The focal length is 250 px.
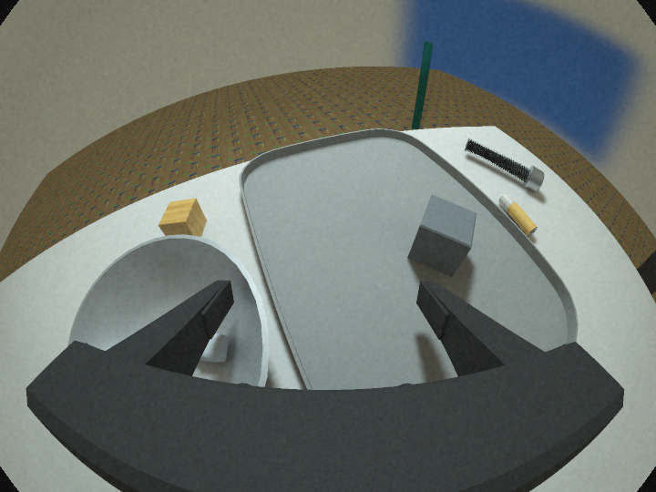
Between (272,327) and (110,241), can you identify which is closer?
(272,327)

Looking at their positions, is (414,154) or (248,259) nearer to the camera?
(248,259)

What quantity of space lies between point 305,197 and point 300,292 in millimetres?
93

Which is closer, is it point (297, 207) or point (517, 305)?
point (517, 305)

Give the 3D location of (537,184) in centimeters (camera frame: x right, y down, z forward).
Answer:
(25.0, -7.3, 21.2)

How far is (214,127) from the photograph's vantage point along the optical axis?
214.2 cm

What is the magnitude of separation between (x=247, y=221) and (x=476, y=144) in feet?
0.93

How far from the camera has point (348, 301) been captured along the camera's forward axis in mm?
153

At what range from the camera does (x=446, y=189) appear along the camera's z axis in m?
0.22

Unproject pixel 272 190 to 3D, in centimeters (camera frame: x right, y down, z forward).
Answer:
(-5.1, -5.1, 22.2)

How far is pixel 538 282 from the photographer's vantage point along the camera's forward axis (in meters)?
0.15

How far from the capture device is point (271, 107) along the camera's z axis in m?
2.37

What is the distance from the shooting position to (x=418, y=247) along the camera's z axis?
6.18 inches

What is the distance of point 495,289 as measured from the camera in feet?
0.50

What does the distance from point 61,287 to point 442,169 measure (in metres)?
0.45

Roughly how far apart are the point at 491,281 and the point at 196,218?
240mm

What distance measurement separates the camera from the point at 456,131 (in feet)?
1.05
